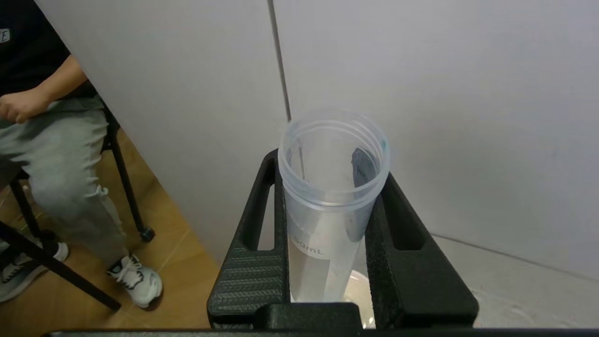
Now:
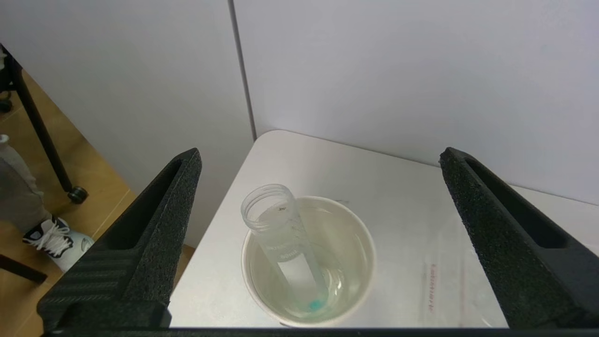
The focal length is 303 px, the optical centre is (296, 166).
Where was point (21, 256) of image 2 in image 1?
[103, 286]
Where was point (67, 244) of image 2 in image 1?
[139, 278]
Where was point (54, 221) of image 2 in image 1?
[130, 257]
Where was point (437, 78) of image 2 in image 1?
[434, 183]
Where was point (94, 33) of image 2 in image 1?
[193, 135]
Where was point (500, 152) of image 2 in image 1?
[492, 233]
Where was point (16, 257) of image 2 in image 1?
[98, 286]
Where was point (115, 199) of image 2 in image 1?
[177, 239]
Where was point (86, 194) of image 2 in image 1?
[153, 234]
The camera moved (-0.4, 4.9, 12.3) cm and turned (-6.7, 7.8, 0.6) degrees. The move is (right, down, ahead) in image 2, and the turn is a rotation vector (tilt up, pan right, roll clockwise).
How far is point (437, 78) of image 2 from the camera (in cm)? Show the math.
Match in image 1: (434, 183)
Lens distortion: small
Without the rotation = (434, 183) rotated by (6.7, -7.8, -0.6) degrees = (387, 146)
Parallax in y = 146 - 78 = 68 px
Pixels from centre = 146 - 166 = -20 px
Depth = (focal length · move down - pixels from centre · move ahead) / parallax = (303 · 4.9 - (-20) · 12.3) / 68 = (1484.7 - (-246)) / 68 = 1730.7 / 68 = 25.5 cm
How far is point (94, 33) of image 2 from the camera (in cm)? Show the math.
Match in image 1: (193, 135)
Lens distortion: small
Without the rotation = (193, 135) rotated by (6.7, -7.8, -0.6) degrees = (141, 97)
Parallax in y = 97 - 33 = 64 px
Pixels from centre = 97 - 166 = -69 px
Depth = (focal length · move down - pixels from centre · move ahead) / parallax = (303 · 4.9 - (-69) · 12.3) / 64 = (1484.7 - (-848.7)) / 64 = 2333.4 / 64 = 36.5 cm
